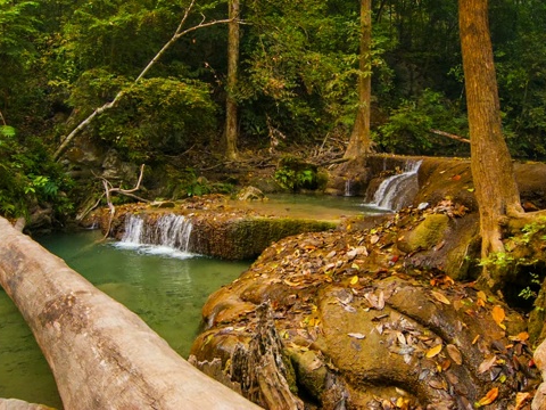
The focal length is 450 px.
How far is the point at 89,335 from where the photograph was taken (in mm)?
3137

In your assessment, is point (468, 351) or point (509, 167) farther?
point (509, 167)

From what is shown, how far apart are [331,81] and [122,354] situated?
457 inches

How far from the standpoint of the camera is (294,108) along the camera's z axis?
1550 centimetres

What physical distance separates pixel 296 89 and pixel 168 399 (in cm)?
1740

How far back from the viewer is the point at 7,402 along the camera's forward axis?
9.45 feet

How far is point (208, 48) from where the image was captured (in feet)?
55.8

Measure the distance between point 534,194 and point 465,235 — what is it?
1382 millimetres

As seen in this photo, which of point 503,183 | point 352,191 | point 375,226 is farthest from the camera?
point 352,191

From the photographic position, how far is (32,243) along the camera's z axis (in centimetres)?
574

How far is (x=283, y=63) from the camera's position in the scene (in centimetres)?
1347

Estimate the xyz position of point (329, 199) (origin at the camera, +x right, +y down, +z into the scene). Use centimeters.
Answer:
(163, -15, 1317)

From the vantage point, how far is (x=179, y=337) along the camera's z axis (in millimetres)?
5389

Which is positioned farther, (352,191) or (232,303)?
(352,191)

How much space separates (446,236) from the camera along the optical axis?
17.9ft

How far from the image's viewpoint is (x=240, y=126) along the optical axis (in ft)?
58.2

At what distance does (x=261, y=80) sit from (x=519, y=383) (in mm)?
11575

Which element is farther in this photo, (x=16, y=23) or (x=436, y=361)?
(x=16, y=23)

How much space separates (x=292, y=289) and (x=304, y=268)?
2.88 ft

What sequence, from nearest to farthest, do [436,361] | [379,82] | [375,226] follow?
[436,361] < [375,226] < [379,82]

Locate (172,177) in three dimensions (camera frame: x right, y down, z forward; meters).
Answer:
(-3.02, -0.84, 13.39)

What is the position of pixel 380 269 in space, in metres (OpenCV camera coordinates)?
(1.25, 0.75, 5.29)

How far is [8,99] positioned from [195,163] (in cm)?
572
